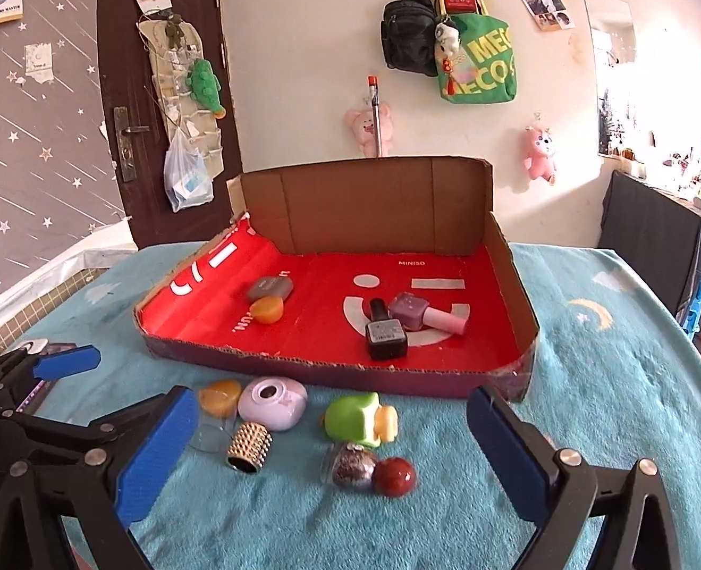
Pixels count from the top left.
**What's the camera's distance to the foil ball at x=353, y=465 (cm)? Round it.**
Its depth is about 17 centimeters.

**How far is the green toy at x=357, y=417 to the surface at x=151, y=105 (cm)? Round it.**
That's roughly 122 centimeters.

**How far does the surface at x=487, y=154 sit from the red-brown ball at x=395, y=476 (cm)? Round it.**
About 142 centimeters, straight-line.

**What's the range from the camera to the lilac round case at x=273, y=403 (cm)? Round it.**
The camera is 22 centimeters from the lilac round case at x=273, y=403.

**The orange disc at x=220, y=396 is how far from the camera (cm)? Round it.**
The depth is 23 centimeters.

**Compute the depth of the red-brown ball at x=395, y=476 in camera coordinates. In cm, please. Round it.**
Roughly 17 centimeters.

**Range to the surface at x=461, y=418 (cm)? Round it.**
It's about 22 centimeters away.

**Give the depth of the red floor at x=484, y=294 relative to the camera. In cm, please. Round it.**
Somewhere near 34 centimeters.

